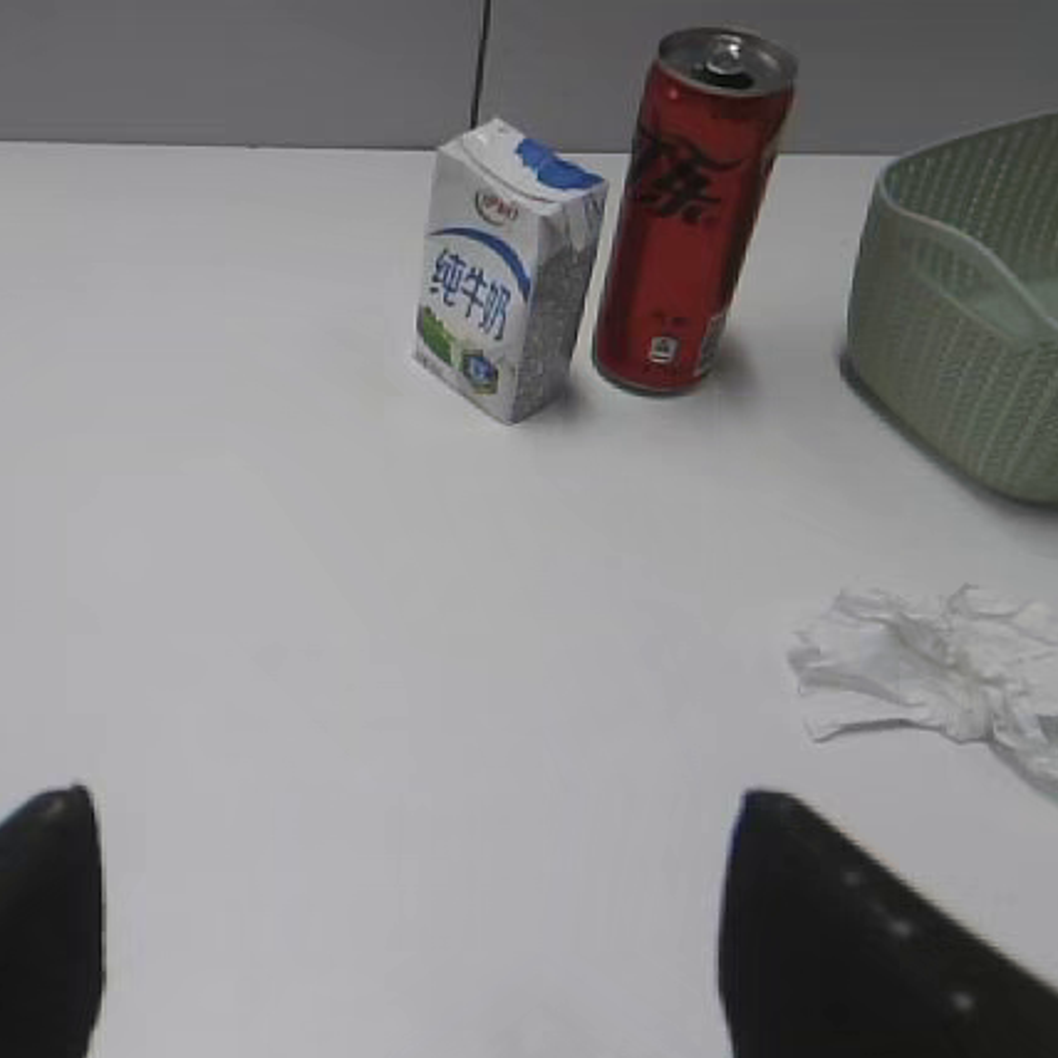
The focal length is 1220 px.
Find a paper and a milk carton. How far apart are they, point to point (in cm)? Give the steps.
Paper: at (970, 667), depth ≈ 42.5 cm
Milk carton: at (514, 211), depth ≈ 44.8 cm
Difference in the image plane ≈ 22.6 cm
Depth difference = 44.8 − 42.5 = 2.3 cm
Straight-line distance = √(difference in the image plane² + depth difference²) = √(22.6² + 2.3²) = 22.7 cm
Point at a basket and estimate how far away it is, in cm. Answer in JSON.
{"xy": [1014, 283], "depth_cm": 43.9}
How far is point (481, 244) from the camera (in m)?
0.47
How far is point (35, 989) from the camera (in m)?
0.10
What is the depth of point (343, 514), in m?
0.47
